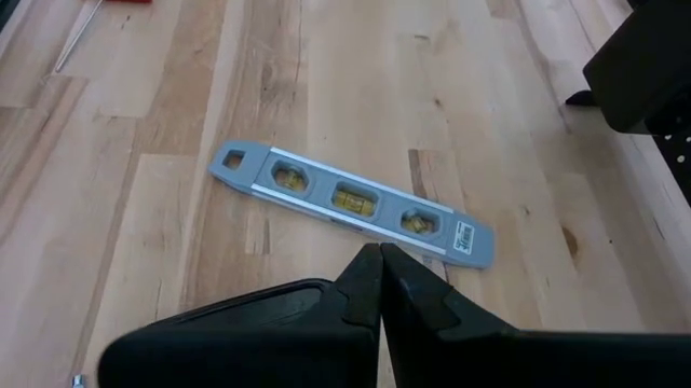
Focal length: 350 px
> Need to know the nearer one: the surface at (594, 129) or the surface at (608, 239).
surface at (608, 239)
> Estimate the real-world distance between the surface at (252, 170) and the surface at (209, 296). I need it in inches.
3.8
> Looking at this photo, what's the depth of the surface at (328, 269), in inches?
10.0
> Does the surface at (67, 38) sit beyond the 7 in mark from the camera? Reply YES or NO.
YES.
> Need the closer of the surface at (347, 278) and the surface at (209, 296) to the camera.
surface at (347, 278)
> Tell me how far it is between the surface at (608, 239) and the surface at (594, 129). I need it in inches.
5.0
